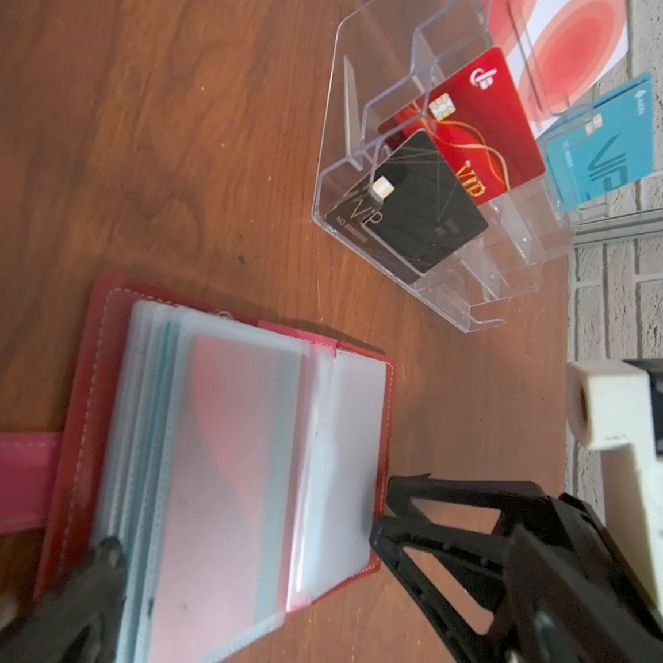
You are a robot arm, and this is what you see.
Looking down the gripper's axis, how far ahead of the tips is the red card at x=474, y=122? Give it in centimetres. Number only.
13.3
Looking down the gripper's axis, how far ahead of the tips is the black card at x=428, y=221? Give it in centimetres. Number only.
13.8
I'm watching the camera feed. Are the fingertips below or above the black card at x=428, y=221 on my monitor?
below
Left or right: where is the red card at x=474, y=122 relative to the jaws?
right
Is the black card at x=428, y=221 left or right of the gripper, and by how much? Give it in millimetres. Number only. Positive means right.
60
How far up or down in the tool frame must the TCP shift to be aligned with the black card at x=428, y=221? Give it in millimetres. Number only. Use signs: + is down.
-47
